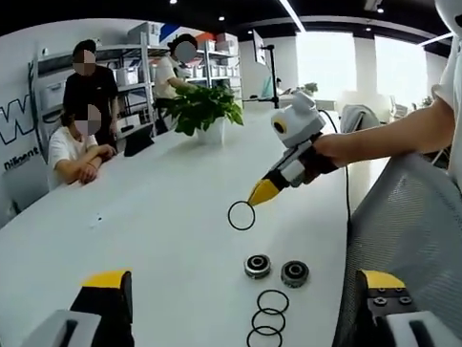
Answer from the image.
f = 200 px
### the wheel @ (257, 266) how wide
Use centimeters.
~4 centimeters.

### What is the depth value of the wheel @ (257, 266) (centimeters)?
~29 centimeters.

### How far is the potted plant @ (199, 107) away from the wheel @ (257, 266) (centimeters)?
~76 centimeters.

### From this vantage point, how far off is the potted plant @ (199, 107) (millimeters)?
~838 millimeters.

